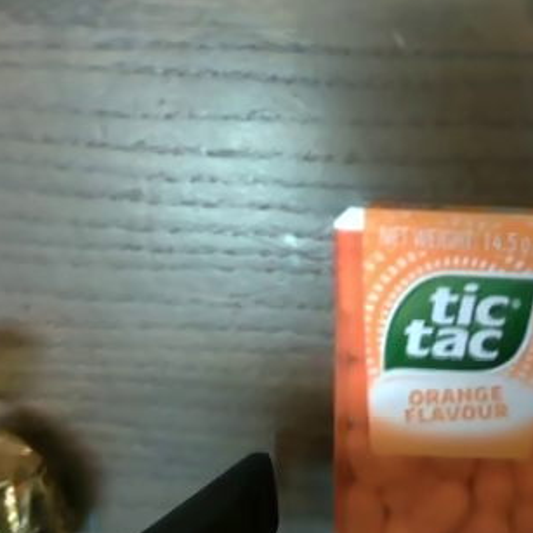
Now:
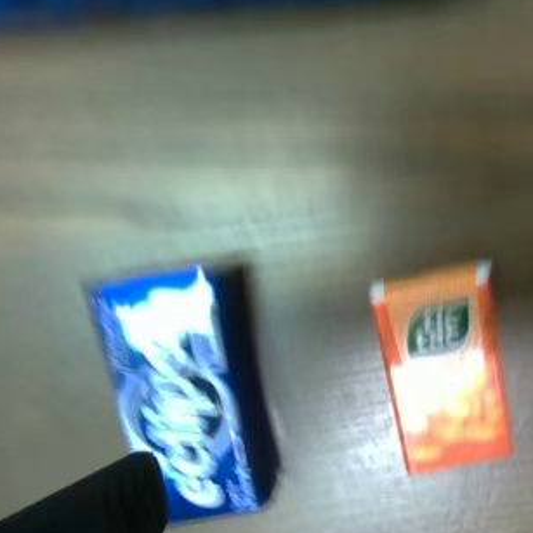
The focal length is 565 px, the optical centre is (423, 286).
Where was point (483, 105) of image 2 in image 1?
out of view
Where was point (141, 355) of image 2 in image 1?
out of view
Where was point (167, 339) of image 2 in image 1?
out of view
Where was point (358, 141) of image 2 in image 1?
out of view
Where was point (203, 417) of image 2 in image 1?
out of view
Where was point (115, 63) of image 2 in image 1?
out of view
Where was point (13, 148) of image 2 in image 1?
out of view
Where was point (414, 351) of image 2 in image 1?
moved
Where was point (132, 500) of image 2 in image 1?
on the gripper
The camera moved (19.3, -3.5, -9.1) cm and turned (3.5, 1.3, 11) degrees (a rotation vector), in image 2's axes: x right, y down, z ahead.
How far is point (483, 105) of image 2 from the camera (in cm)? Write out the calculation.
In image 1: out of view, so can't triangulate
Depth ≈ 19.6 cm
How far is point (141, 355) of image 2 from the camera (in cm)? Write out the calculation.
In image 1: out of view, so can't triangulate
Depth ≈ 17.5 cm
